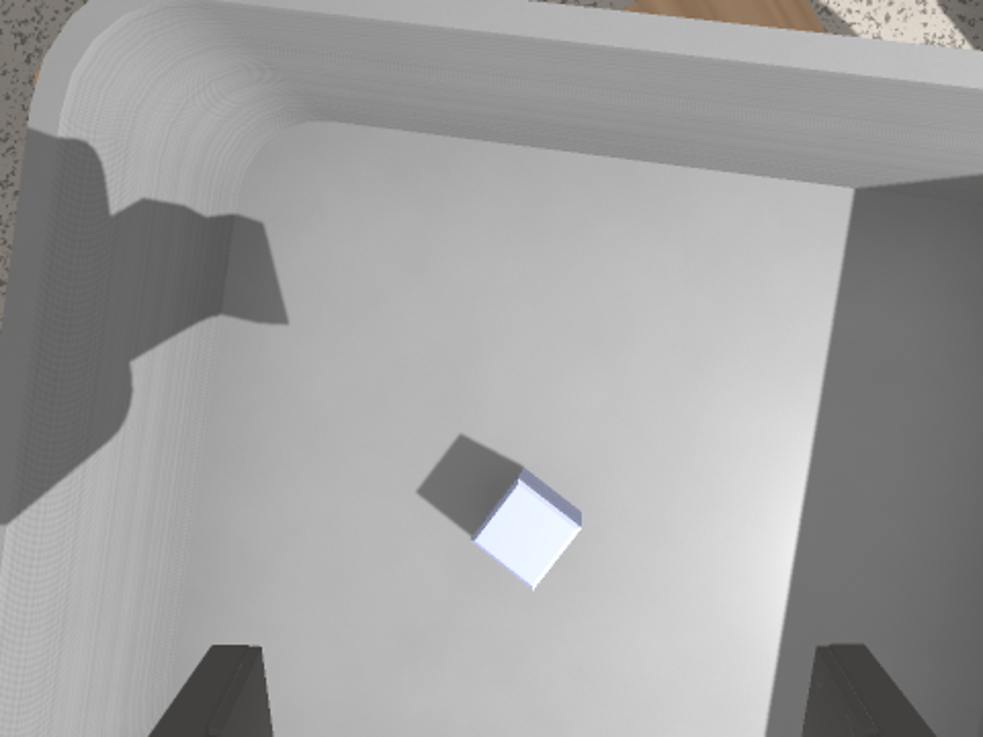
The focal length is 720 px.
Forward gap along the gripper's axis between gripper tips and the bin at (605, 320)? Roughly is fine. 15 centimetres
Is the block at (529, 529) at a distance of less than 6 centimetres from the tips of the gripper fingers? no
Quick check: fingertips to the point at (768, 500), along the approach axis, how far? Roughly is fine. 12 centimetres
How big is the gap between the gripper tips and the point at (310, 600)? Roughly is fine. 16 centimetres
